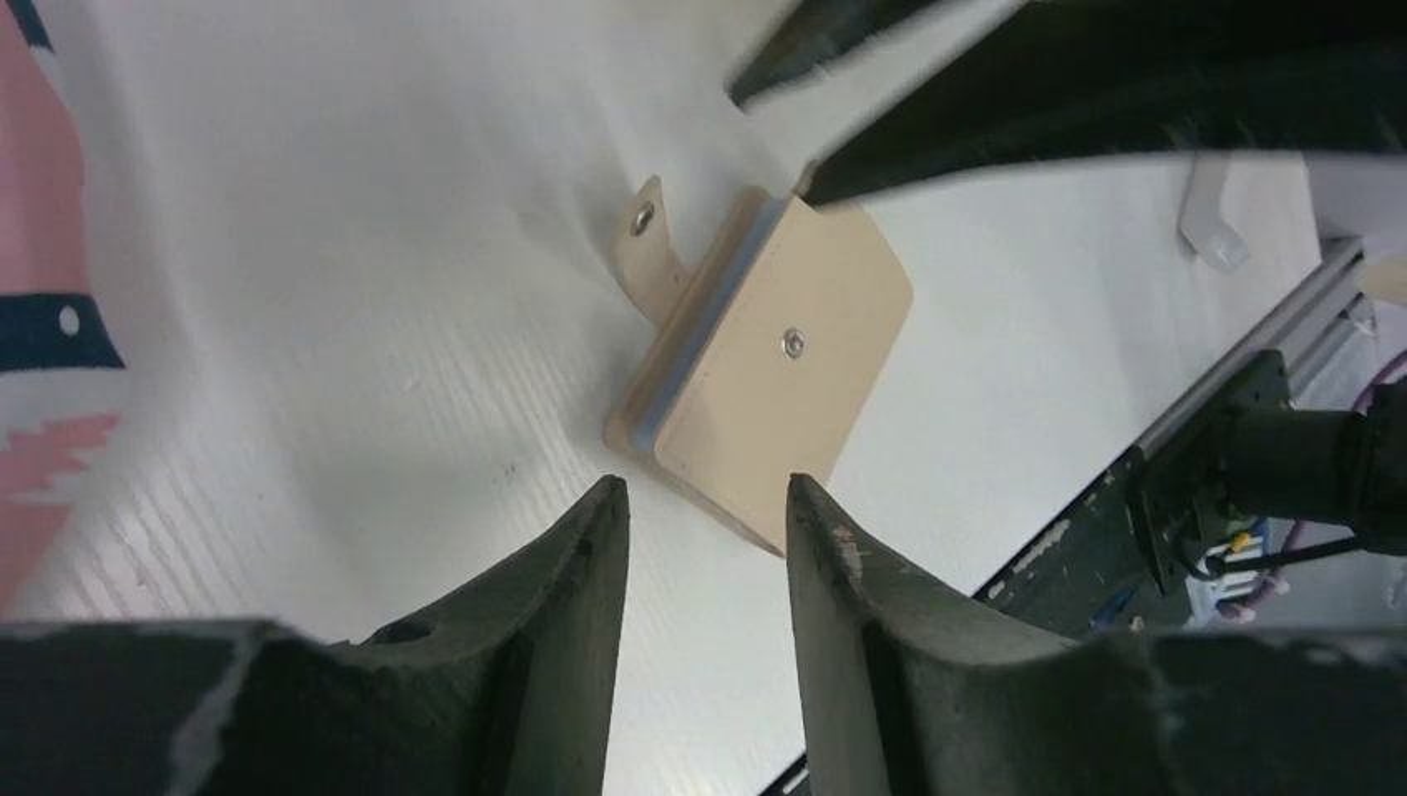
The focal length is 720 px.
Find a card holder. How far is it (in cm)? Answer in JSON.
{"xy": [740, 405], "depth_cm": 20.3}
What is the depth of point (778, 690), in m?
0.253
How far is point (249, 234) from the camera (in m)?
0.166
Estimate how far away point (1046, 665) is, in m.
0.039
